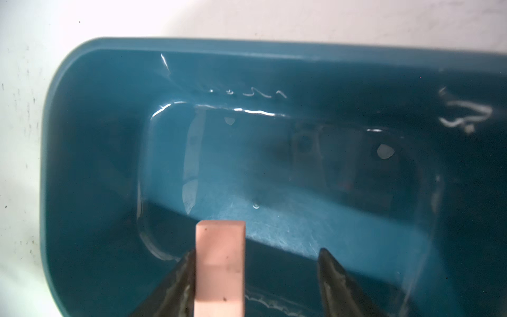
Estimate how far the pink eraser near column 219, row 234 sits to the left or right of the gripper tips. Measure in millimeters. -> left by 18 millimeters
